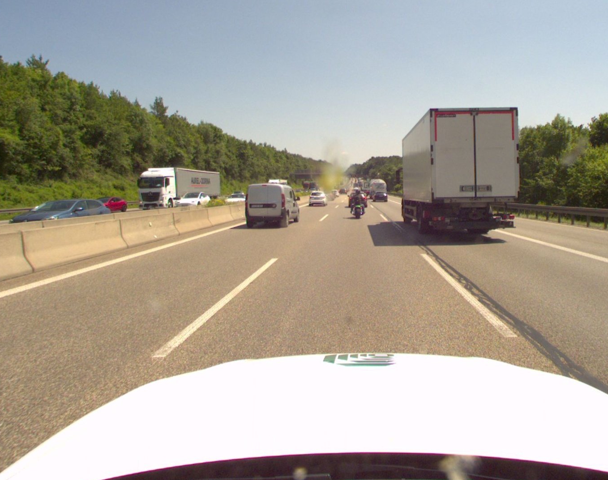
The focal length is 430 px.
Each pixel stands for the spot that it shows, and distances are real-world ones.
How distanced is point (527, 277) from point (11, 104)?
55577 mm

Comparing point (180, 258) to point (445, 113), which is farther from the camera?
point (445, 113)

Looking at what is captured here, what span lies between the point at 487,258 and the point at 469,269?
4.89ft

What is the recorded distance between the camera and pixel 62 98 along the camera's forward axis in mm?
55729

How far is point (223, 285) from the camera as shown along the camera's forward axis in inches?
291

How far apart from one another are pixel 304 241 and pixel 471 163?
17.9 feet

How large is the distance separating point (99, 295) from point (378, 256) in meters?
5.56

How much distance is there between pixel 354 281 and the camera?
7.33 m

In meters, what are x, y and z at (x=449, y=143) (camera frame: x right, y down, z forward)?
(4.14, -2.67, 11.63)

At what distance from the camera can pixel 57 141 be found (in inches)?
1966

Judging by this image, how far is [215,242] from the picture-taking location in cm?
1372

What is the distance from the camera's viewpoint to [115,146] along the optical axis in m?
65.4

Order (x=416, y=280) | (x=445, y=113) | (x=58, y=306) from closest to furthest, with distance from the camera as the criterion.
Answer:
1. (x=58, y=306)
2. (x=416, y=280)
3. (x=445, y=113)

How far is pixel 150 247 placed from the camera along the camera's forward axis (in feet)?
43.1

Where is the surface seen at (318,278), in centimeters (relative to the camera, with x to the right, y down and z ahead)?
(29, 65, 772)

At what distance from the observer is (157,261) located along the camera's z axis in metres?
10.4

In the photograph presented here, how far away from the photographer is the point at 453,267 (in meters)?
8.49

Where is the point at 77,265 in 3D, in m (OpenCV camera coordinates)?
(-4.74, 0.49, 10.01)

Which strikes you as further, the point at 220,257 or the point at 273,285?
the point at 220,257

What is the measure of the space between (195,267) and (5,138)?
42.7 metres

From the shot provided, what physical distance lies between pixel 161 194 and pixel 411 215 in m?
30.1

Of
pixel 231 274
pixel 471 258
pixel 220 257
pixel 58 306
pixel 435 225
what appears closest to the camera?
pixel 58 306

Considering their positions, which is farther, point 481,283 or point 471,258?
point 471,258
